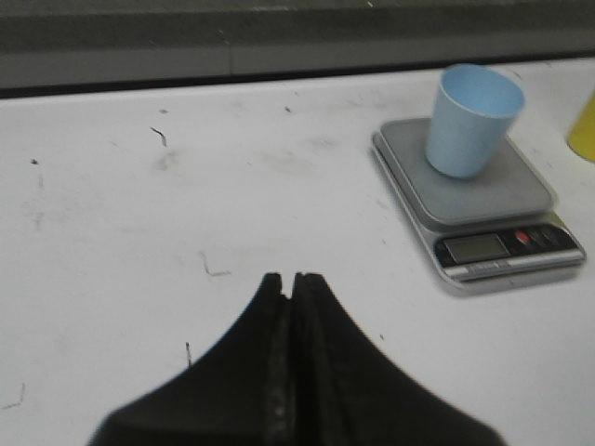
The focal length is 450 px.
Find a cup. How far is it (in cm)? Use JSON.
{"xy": [459, 123], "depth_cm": 39.6}
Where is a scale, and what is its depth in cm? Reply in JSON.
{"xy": [490, 231], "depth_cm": 42.5}
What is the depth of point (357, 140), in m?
0.536
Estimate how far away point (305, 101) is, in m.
0.578
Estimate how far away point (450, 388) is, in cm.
34.4
